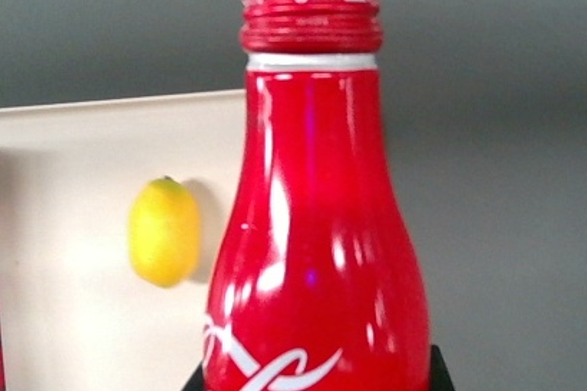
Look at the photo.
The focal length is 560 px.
proximity winner the lemon seen at (165, 230) vs the bottle seen at (315, 357)	the bottle
